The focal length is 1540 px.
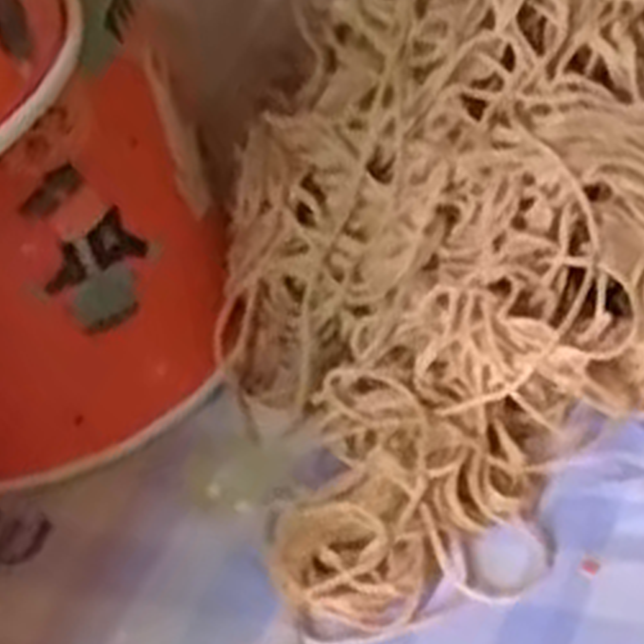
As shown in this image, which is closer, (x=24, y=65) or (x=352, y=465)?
(x=24, y=65)

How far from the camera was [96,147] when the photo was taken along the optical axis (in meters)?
0.441

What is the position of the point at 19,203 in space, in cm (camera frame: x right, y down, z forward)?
(-8.1, -3.1, 43.2)

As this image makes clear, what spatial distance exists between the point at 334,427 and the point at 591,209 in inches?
3.75

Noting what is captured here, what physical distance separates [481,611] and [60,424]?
5.57 inches

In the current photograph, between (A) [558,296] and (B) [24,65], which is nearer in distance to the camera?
(B) [24,65]

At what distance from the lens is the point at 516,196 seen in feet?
1.430

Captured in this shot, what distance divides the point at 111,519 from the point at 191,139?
0.119 m

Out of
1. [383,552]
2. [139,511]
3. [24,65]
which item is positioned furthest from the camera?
[139,511]

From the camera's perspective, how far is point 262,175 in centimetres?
47.4

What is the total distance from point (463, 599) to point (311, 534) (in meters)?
0.045

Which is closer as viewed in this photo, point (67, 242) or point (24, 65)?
point (24, 65)

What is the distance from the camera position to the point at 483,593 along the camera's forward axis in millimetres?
402

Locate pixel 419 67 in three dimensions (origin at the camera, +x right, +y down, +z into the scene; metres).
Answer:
(0.030, -0.078, 0.478)

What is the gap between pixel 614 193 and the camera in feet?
1.429

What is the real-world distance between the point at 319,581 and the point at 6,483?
0.111m

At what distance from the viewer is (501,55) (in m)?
0.458

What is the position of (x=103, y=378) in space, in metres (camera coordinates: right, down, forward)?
(-0.064, 0.017, 0.462)

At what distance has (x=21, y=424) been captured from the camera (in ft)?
1.509

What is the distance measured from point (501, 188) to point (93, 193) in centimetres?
11.4

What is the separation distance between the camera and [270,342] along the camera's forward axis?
490 millimetres

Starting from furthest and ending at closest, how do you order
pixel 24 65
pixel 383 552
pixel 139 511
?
pixel 139 511
pixel 383 552
pixel 24 65

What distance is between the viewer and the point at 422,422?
0.420 m
